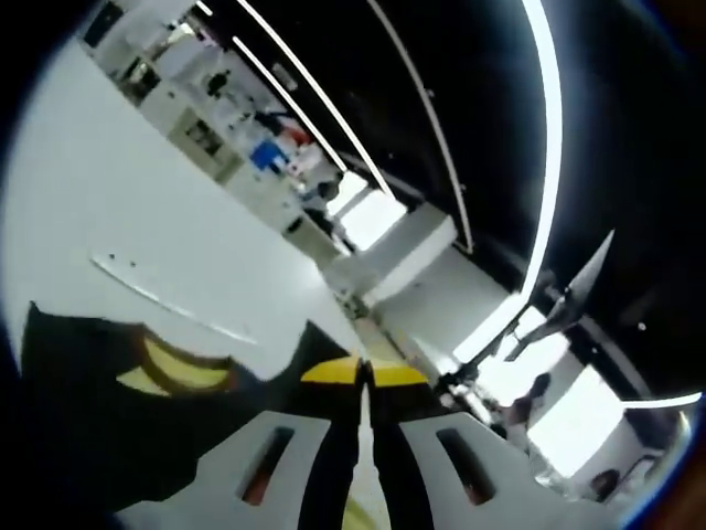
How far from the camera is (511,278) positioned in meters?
4.099

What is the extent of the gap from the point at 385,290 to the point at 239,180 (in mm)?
3299

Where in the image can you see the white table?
[100,198]

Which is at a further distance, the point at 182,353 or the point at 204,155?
the point at 204,155

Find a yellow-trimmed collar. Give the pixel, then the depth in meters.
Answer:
(177,371), 0.158 meters

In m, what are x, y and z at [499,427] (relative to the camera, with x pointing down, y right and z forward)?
(0.543, 0.442, 0.514)

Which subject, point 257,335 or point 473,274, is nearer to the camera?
point 257,335

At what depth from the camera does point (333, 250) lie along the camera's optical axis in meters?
2.771

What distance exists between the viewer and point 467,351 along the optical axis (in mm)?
3945

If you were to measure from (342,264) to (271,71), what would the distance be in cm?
584.9

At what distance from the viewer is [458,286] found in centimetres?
470.4

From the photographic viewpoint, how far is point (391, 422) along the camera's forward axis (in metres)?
0.063

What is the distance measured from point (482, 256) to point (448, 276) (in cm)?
88.0

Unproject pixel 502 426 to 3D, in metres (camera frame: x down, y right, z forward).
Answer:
(0.550, 0.462, 0.521)

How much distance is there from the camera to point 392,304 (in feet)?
16.357

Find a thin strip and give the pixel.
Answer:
(158, 297)

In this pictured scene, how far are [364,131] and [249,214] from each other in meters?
4.477

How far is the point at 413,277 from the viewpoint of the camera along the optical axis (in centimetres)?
470.7

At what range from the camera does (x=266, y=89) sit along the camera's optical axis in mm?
5109

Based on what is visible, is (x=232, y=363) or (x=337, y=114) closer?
(x=232, y=363)
